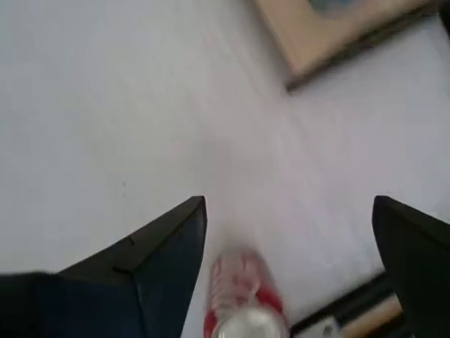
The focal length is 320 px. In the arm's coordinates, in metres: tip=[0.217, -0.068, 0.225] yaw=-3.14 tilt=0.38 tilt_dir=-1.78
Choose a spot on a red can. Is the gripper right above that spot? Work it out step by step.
Red can: at (245, 307)
Going straight down, the gripper lands at: (253, 180)
Error right in the image ≈ -0.012 m
Error up in the image ≈ -0.084 m
Image right, in the arm's axes = (cos(yaw), sin(yaw)) = (cos(-3.14), sin(-3.14)) = (-1.000, -0.002)
Image up, in the arm's axes = (-sin(yaw), cos(yaw)) = (0.002, -1.000)
Move = error right * image right + error up * image up = -0.012 * (-1.000, -0.002) + (-0.084) * (0.002, -1.000) = (0.012, 0.084) m
New position = tip + move = (0.217, -0.068) + (0.012, 0.084) = (0.229, 0.016) m
Distance to move = sqrt(0.012^2 + 0.084^2) = 0.085 m
Lined up (within 0.02 m)? 0.085 >= 0.02, so no
